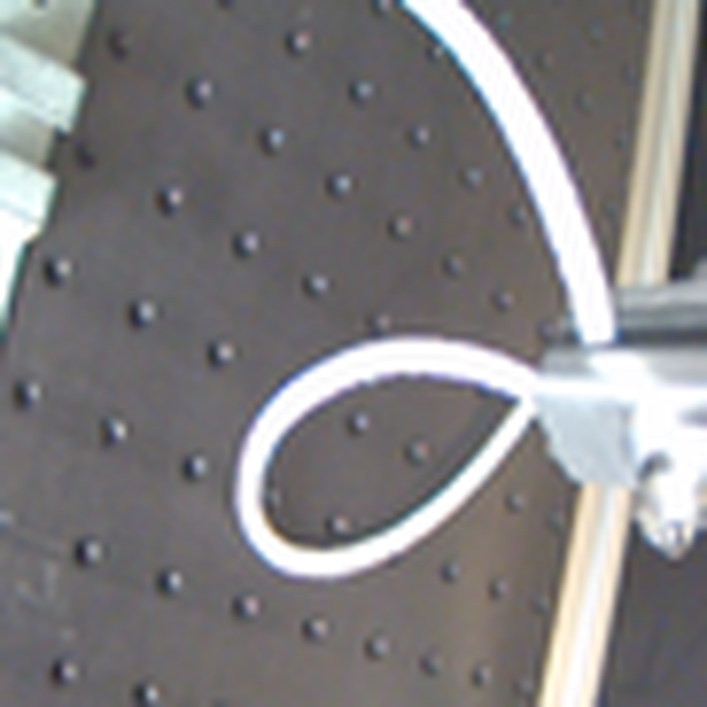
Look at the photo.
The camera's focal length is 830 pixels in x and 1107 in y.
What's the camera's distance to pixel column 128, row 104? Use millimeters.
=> 217 millimeters
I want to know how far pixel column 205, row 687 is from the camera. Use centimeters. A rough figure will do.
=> 23 centimeters
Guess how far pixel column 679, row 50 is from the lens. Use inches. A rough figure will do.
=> 15 inches
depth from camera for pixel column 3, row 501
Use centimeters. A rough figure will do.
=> 20 centimeters
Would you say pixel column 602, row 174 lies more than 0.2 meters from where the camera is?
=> Yes
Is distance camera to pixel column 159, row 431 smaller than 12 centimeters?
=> No
